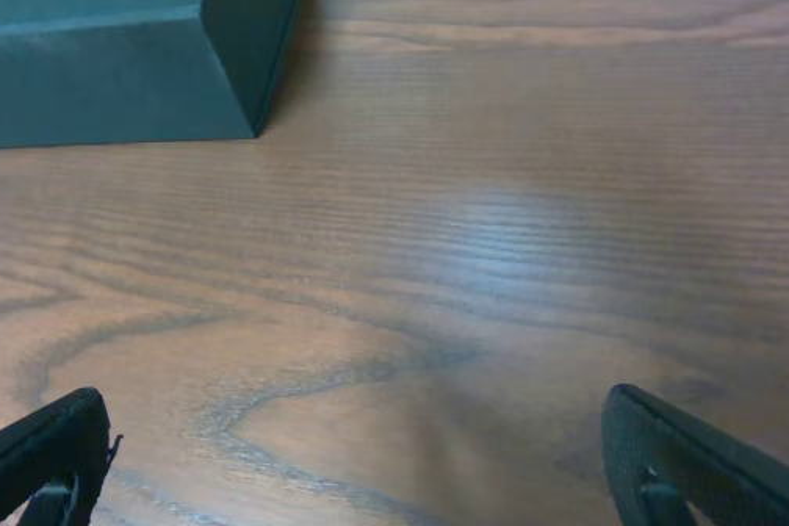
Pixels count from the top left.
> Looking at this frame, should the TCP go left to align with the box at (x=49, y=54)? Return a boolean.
true
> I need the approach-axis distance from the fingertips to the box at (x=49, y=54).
187 millimeters
